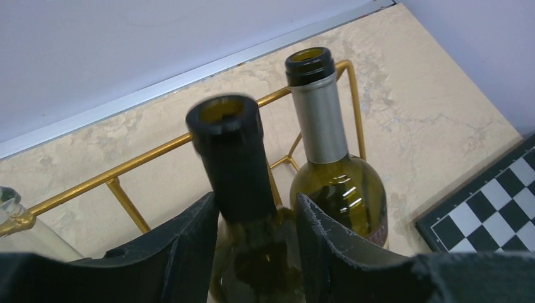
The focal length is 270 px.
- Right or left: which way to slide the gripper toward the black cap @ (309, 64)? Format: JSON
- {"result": "right"}
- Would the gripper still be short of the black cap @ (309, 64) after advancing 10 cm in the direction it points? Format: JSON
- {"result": false}
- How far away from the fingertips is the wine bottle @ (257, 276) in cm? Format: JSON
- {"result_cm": 3.9}
